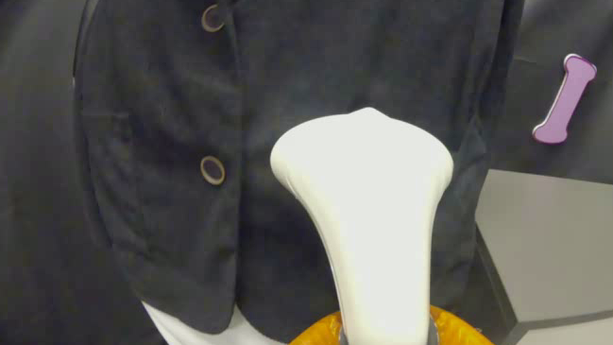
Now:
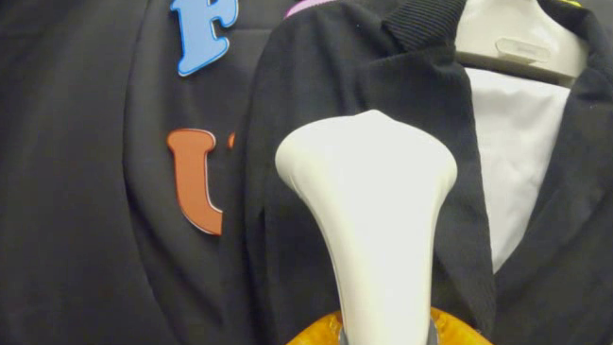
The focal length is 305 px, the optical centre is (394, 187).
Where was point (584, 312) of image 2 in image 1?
[360, 0]
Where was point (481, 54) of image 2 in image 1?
out of view
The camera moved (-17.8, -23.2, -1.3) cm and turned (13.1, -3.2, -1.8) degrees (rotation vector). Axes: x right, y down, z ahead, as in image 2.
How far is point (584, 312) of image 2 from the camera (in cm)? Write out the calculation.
Match in image 1: (360, 0)
Lens distortion: too large to triangulate
Depth ≈ 21.0 cm
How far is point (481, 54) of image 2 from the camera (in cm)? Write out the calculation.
Match in image 1: out of view, so can't triangulate
Depth ≈ 20.5 cm
